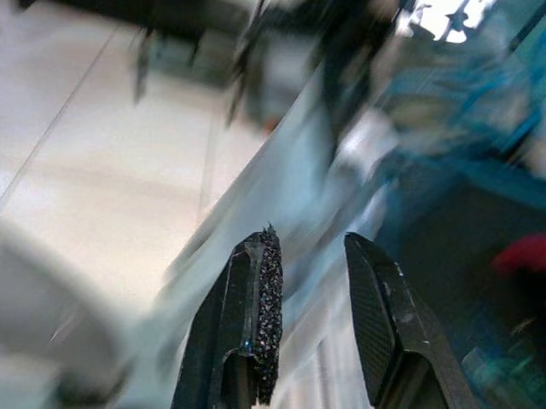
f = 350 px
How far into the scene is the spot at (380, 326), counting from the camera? Approx. 8 centimetres
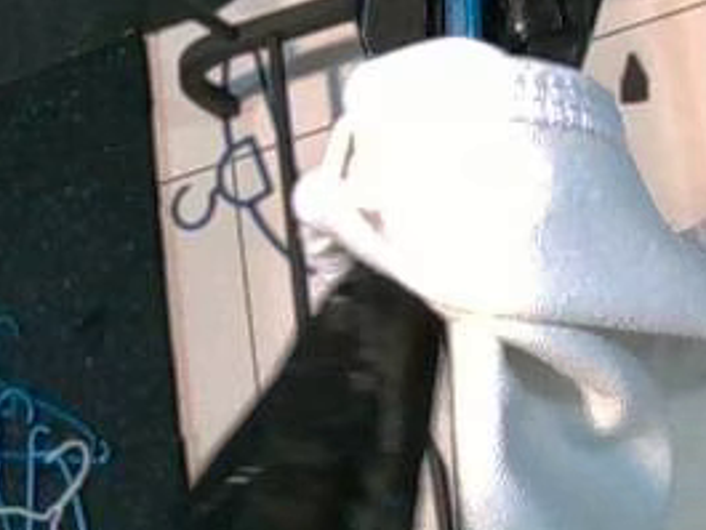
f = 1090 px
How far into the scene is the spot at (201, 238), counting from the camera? Approx. 112 centimetres
